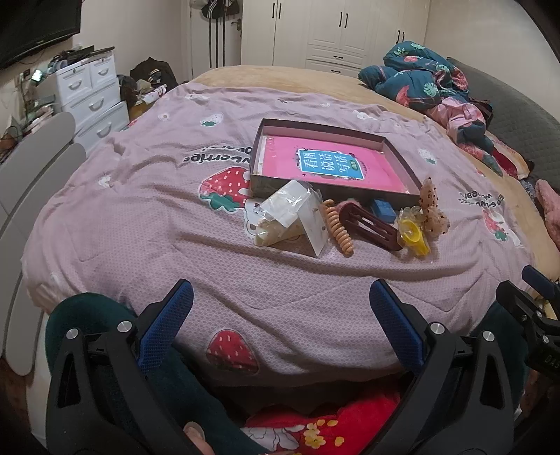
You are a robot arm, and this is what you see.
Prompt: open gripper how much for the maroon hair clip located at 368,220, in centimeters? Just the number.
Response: 3.3

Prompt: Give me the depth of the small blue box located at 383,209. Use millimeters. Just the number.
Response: 287

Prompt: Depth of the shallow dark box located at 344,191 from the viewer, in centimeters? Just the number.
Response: 29.9

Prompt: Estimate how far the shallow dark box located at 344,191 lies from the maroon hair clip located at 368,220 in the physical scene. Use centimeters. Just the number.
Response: 5.5

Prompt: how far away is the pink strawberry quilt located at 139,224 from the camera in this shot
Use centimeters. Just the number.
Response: 25.2

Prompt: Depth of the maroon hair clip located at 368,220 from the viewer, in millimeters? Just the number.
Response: 273

